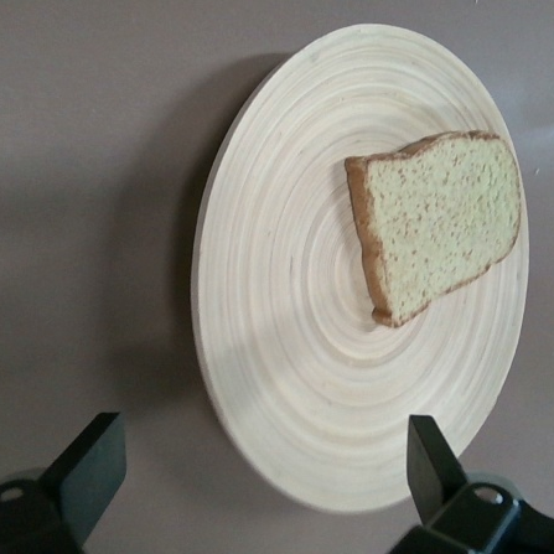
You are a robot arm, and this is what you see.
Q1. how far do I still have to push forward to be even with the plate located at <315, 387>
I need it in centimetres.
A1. Around 13.7 cm

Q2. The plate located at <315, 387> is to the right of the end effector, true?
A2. Yes

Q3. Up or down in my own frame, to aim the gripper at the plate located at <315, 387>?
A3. Down

